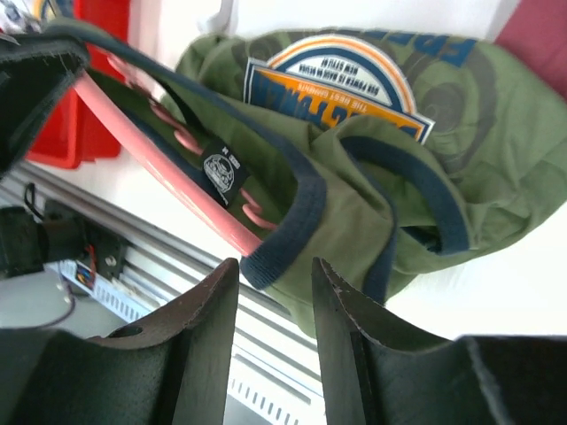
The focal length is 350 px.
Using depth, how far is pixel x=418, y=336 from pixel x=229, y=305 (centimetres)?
~6.3 centimetres
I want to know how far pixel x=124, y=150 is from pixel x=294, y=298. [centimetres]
~41.2 centimetres
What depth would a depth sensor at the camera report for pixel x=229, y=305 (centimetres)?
~11.4 centimetres
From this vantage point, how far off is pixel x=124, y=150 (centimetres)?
~48.2 centimetres
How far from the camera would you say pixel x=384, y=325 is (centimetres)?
~7.9 centimetres
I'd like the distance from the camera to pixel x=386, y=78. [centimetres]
~25.4 centimetres
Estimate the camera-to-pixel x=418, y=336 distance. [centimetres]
~6.9 centimetres
